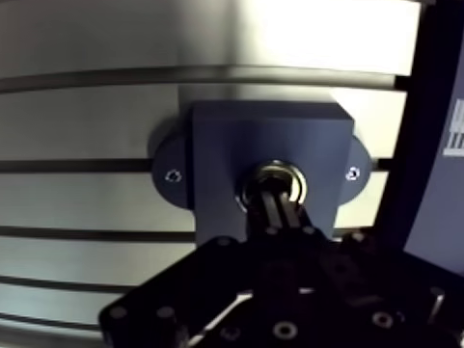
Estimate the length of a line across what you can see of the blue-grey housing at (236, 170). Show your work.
True size ≈ 11.7 cm
Endpoints: (151, 177), (371, 159)
Size in the image = √((371 − 151)² + (177 − 159)²) = 221 px
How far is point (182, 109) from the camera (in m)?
0.182
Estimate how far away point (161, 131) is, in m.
0.189
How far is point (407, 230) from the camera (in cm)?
18.6
